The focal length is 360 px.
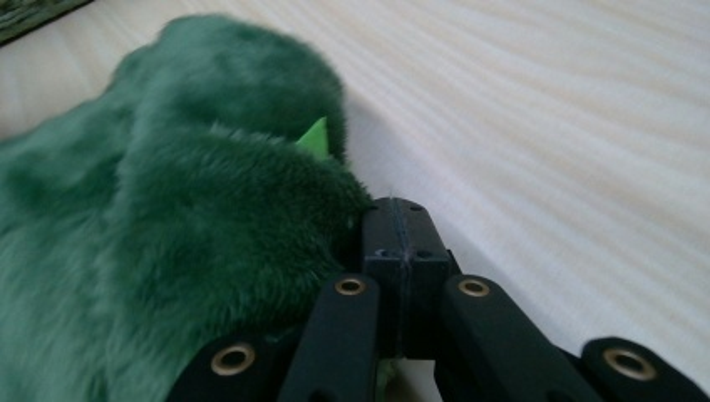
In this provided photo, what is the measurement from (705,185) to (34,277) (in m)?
0.200

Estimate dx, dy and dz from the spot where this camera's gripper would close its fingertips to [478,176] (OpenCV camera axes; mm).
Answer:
(38, -18, 24)

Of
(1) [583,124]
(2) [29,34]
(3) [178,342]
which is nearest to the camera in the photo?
(3) [178,342]

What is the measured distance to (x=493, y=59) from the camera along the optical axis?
16.3cm

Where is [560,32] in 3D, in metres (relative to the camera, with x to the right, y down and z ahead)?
(0.093, -0.077, 0.163)

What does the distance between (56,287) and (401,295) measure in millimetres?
92

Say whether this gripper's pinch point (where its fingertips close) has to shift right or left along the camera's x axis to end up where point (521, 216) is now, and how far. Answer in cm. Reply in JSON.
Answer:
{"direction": "right", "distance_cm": 5.0}

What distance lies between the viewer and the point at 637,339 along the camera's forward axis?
10.3 centimetres

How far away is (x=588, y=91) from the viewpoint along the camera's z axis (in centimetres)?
14.6

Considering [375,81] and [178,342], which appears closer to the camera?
[178,342]

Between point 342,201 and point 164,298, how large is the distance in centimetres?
4.3

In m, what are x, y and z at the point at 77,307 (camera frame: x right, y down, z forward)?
(-0.064, 0.024, 0.083)

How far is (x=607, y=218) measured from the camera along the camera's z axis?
4.76 inches

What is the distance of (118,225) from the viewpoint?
7.4 centimetres

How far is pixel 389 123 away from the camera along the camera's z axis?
6.14 inches

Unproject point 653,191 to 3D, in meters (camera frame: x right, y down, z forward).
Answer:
(0.102, -0.004, 0.122)

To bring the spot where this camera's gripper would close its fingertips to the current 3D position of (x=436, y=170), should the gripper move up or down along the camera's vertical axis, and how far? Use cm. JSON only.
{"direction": "up", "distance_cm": 2.1}

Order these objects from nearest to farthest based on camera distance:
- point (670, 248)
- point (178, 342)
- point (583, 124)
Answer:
1. point (178, 342)
2. point (670, 248)
3. point (583, 124)

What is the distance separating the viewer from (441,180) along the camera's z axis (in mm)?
139

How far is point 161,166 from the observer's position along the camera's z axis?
7.7cm

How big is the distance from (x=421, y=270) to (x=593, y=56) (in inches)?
5.57

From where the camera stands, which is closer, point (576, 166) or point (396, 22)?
point (576, 166)

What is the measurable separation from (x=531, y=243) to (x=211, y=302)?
0.333 feet

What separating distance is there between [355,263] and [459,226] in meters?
0.056

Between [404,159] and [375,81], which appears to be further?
[375,81]

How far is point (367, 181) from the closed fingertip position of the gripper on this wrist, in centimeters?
3.6

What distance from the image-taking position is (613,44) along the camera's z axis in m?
0.155
